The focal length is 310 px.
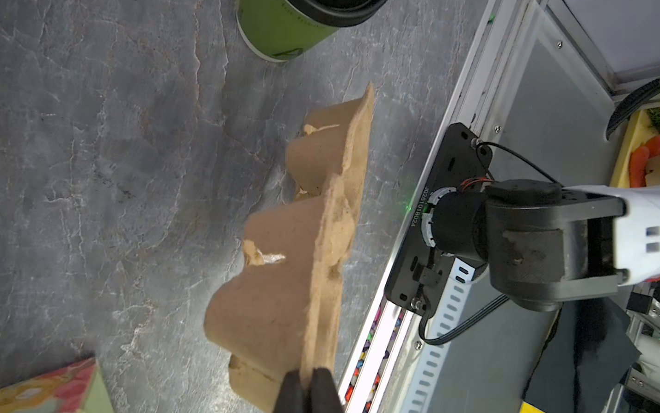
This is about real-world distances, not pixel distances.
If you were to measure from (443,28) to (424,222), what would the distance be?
0.639ft

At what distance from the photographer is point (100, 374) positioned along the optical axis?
0.206 meters

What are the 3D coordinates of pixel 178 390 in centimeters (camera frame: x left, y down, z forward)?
(12.3, 13.9, 23.9)

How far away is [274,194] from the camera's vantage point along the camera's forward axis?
269 mm

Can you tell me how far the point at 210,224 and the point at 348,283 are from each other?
5.66 inches

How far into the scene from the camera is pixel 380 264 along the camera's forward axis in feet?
1.075

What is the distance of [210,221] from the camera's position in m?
0.244

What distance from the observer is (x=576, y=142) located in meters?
0.472

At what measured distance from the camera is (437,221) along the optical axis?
1.062 feet

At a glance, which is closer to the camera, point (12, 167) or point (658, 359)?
point (12, 167)

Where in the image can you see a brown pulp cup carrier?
[299, 275]

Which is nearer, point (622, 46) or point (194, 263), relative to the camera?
point (194, 263)

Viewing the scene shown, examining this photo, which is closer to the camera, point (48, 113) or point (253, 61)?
point (48, 113)

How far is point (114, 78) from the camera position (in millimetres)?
207

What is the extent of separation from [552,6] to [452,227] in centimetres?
33.4

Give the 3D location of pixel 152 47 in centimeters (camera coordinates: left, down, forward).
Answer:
(13.0, -10.8, 21.8)

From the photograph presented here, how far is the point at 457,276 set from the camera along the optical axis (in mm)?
385

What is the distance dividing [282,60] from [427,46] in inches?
6.44
